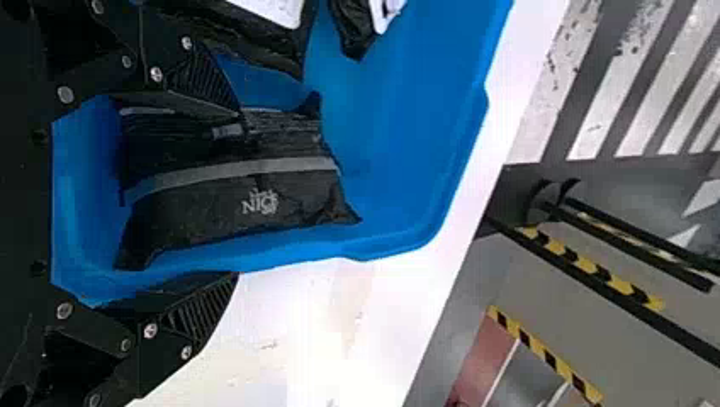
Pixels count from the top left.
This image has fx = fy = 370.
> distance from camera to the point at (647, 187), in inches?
140.0
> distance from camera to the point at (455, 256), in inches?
18.6
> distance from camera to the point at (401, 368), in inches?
21.0
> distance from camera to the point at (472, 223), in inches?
18.0
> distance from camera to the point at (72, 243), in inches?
6.0
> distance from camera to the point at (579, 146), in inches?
90.2
